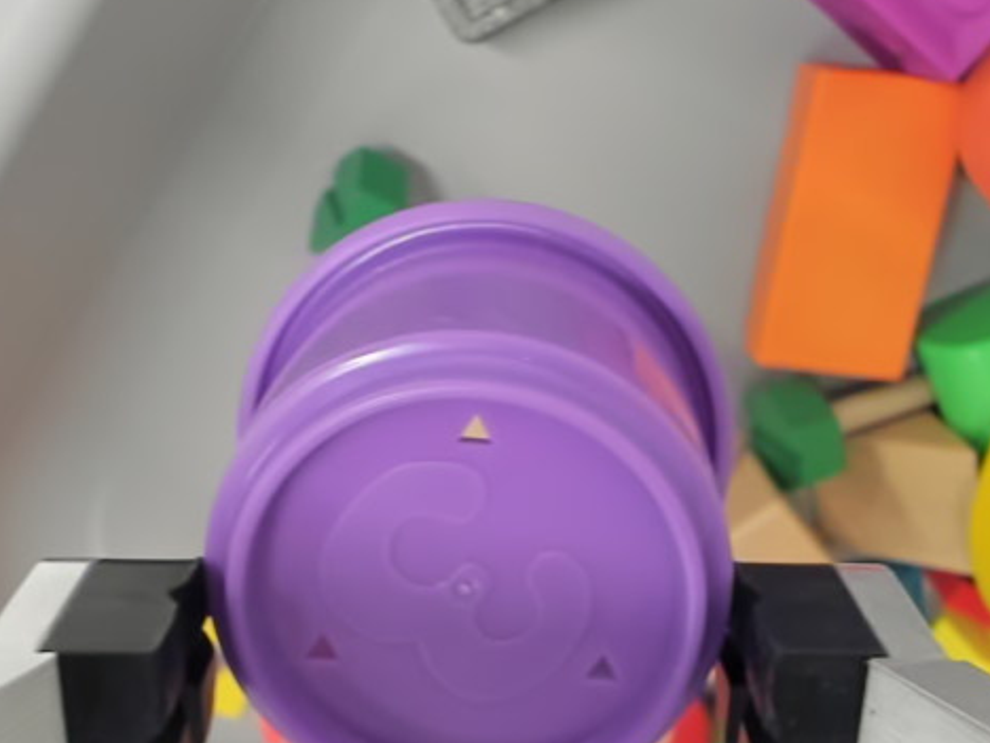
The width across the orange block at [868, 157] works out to 0.05 m.
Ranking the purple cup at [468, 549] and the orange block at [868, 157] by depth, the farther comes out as the orange block.
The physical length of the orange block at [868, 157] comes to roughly 0.09 m.
